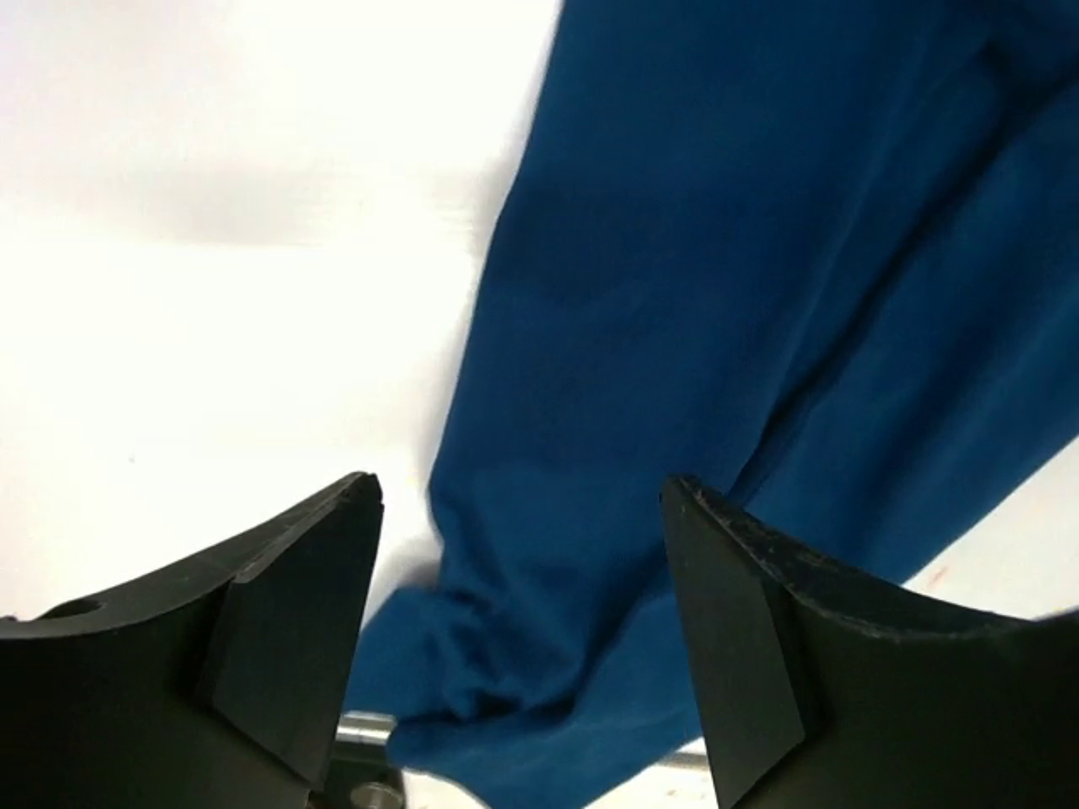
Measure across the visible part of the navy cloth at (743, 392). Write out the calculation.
Actual size ~ 19.6 cm
Opposite edges: (477, 306), (1019, 481)
Size in pixels = sqrt((1019 - 477)**2 + (481 - 306)**2) = 570 px
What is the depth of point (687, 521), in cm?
11.5
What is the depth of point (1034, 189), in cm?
18.0
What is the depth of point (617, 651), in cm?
26.6
